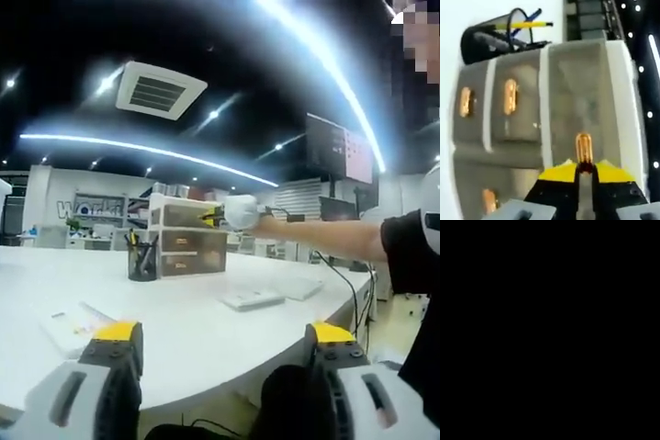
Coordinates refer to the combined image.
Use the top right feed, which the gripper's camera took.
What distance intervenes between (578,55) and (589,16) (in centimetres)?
558.9

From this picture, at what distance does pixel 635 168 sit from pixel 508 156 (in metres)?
0.123

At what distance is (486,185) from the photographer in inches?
6.48

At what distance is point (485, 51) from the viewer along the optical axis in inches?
9.01

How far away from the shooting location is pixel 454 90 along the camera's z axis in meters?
0.203

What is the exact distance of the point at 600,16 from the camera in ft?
14.961

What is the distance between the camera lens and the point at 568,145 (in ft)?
0.470

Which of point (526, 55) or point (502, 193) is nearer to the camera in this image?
point (502, 193)

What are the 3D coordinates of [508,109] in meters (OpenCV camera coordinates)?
(-0.044, 0.000, 0.167)

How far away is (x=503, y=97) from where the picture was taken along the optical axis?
6.85 inches

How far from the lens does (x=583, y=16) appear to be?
15.497 feet

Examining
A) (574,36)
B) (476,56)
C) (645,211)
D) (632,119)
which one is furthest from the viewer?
(574,36)

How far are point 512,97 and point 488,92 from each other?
0.038m

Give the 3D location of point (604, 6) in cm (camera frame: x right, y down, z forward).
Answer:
(169.5, -354.9, 447.3)

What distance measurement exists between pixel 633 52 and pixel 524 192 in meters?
5.370

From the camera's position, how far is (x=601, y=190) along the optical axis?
0.074 m

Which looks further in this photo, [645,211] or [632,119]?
[632,119]
